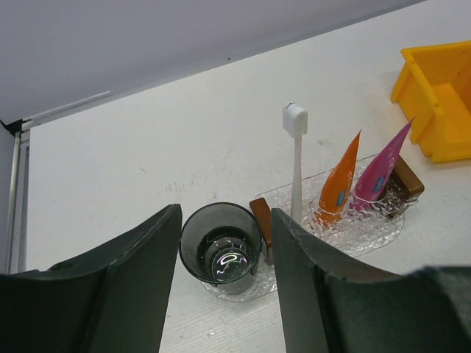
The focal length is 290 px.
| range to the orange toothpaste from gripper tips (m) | 0.184 |
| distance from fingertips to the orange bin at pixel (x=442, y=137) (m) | 0.375 |
